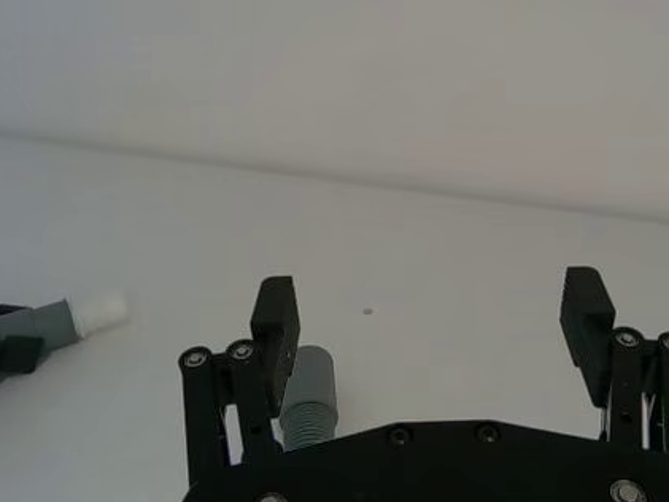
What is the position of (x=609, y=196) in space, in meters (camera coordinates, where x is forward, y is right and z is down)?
(0.439, 0.202, -0.040)

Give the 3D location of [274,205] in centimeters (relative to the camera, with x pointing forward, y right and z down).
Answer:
(46.5, -4.3, -3.4)

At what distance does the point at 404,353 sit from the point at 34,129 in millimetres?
414

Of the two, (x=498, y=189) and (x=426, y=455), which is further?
(x=498, y=189)

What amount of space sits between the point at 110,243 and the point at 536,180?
30.1 centimetres

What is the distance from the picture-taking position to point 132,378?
34.0 centimetres

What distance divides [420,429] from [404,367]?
22.5 cm

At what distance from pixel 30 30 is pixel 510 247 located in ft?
1.36

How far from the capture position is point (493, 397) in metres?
0.32

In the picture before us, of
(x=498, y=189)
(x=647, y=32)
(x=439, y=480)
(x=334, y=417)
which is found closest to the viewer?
(x=439, y=480)

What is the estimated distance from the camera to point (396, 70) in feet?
1.43

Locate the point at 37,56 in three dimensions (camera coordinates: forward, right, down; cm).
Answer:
(53.0, -24.2, -16.0)

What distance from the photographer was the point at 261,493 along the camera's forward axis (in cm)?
11.0

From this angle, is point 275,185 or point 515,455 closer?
point 515,455

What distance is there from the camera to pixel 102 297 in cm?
38.8

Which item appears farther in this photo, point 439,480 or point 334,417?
point 334,417

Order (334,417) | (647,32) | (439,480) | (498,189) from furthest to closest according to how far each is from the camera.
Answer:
(498,189) → (647,32) → (334,417) → (439,480)

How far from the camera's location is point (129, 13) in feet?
1.58

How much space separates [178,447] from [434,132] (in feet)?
0.90

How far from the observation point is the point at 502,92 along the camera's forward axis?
418mm

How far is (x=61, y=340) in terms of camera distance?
1.178ft

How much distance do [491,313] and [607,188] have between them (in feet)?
0.49

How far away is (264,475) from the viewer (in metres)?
0.11
